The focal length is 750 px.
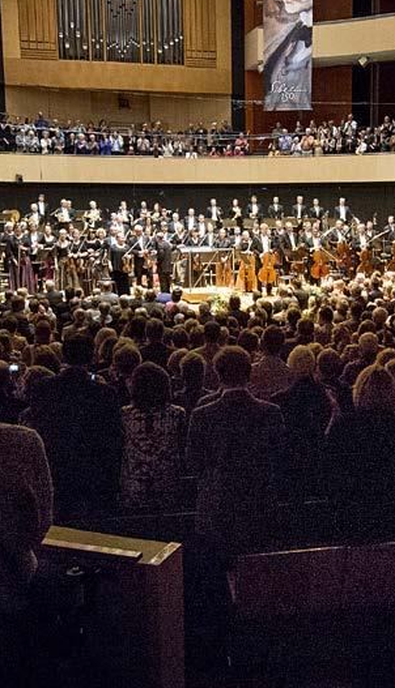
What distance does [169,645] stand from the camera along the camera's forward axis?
2.13m

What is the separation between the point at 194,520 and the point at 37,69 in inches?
824

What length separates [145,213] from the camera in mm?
17594

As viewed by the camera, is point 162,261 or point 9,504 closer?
point 9,504

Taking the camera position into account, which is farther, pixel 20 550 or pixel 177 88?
pixel 177 88

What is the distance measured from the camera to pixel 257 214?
20.1 meters

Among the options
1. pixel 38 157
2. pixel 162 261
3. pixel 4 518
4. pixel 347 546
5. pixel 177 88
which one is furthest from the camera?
pixel 177 88

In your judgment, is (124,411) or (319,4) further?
(319,4)

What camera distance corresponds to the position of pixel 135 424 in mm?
4092

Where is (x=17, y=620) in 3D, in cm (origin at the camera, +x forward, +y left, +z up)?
(201, 48, -73)

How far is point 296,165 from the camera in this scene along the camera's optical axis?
68.4ft

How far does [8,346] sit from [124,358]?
4.23 feet

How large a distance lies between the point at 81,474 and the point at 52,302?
5.62 m

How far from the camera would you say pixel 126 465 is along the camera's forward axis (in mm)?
4080

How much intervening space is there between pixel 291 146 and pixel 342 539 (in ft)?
62.1

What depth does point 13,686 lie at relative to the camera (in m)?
2.04

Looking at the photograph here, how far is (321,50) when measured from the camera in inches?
859

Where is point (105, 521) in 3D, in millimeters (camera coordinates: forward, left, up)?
(3686, 449, -865)

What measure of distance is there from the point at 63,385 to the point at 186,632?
56.7 inches

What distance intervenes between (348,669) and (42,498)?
6.09ft

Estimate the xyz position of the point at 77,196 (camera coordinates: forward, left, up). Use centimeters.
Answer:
(2105, 337, 417)

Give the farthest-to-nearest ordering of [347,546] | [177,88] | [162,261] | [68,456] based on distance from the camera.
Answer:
[177,88] → [162,261] → [68,456] → [347,546]

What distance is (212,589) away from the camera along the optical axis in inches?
138
